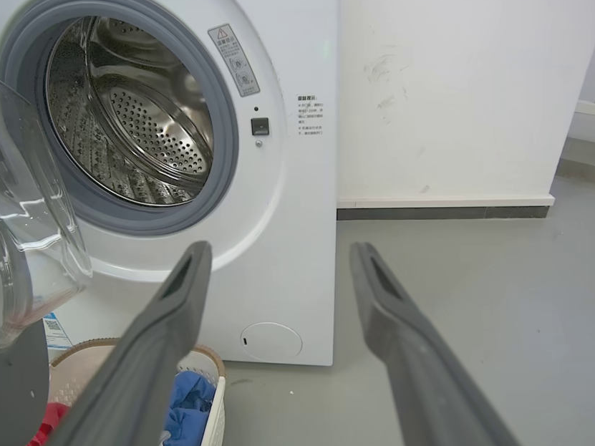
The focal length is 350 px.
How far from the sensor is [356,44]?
92.9 cm

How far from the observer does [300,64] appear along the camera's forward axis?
39.9 centimetres

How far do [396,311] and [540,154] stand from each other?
120.0 cm

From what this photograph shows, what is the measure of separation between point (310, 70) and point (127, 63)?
579 millimetres

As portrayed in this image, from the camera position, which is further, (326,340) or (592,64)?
(592,64)

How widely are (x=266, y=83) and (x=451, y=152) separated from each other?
79.2cm

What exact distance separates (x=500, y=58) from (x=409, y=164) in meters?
0.339

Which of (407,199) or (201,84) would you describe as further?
(407,199)

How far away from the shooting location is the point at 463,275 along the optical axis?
0.933 m

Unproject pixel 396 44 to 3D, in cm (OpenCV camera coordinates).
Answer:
(24.6, -45.1, 92.1)

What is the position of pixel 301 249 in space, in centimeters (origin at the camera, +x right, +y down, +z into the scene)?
(0.3, 4.0, 53.0)

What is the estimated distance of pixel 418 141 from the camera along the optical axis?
1044 millimetres

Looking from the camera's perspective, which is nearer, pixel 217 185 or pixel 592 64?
pixel 217 185

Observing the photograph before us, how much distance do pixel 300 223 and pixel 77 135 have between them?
0.554 meters

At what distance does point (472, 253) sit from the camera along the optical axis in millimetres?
1007

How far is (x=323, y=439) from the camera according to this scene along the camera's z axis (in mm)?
583

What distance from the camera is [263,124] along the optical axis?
1.486 feet

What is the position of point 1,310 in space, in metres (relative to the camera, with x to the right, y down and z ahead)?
(-0.248, 0.073, 0.274)

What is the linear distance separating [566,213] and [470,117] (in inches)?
19.38

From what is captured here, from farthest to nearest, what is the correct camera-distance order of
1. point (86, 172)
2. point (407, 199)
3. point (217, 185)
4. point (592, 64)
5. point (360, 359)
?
point (592, 64)
point (407, 199)
point (360, 359)
point (86, 172)
point (217, 185)

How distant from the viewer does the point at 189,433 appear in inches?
18.42

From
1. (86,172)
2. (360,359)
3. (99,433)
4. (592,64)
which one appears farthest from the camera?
(592,64)

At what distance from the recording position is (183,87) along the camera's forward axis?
2.626ft
